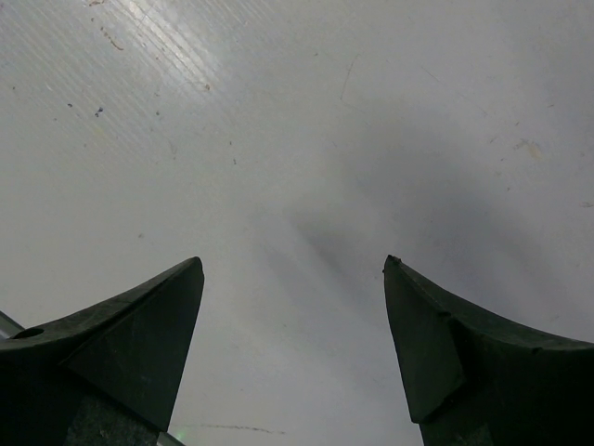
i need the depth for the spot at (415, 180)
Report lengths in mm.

192 mm

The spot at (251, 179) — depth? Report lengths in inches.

8 in

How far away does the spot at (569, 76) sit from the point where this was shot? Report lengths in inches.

6 in

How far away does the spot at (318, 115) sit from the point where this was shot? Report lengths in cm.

18 cm

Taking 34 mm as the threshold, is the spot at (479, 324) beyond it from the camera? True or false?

True

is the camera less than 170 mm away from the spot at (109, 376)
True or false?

True

